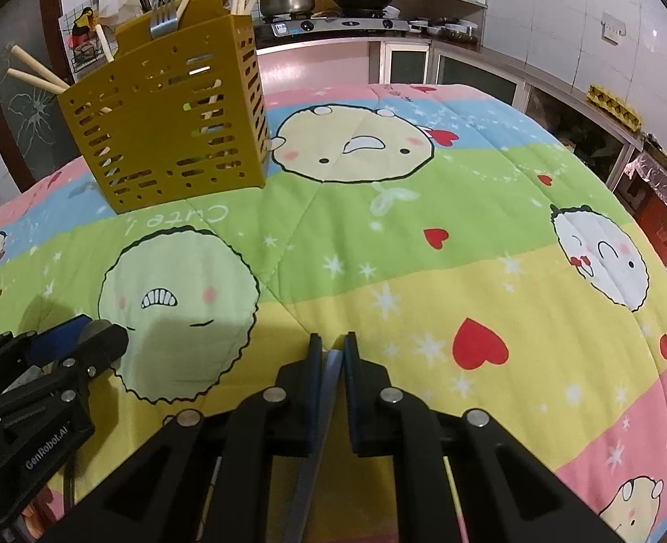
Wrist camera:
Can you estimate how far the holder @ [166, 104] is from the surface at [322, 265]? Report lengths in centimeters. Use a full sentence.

From the surface at [322, 265] to the holder @ [166, 104] it is 14.9 cm.

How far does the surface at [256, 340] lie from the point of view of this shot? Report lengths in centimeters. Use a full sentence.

The surface at [256, 340] sits 12.5 cm from the camera.

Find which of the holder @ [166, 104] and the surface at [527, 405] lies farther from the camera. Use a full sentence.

Of the two, the holder @ [166, 104] and the surface at [527, 405], the farther is the holder @ [166, 104].

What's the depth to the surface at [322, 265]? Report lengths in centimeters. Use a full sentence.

Relative to the camera, the surface at [322, 265] sits at a depth of 14.6 cm.

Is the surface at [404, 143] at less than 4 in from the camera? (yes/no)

No.

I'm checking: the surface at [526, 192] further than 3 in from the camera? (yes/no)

Yes.

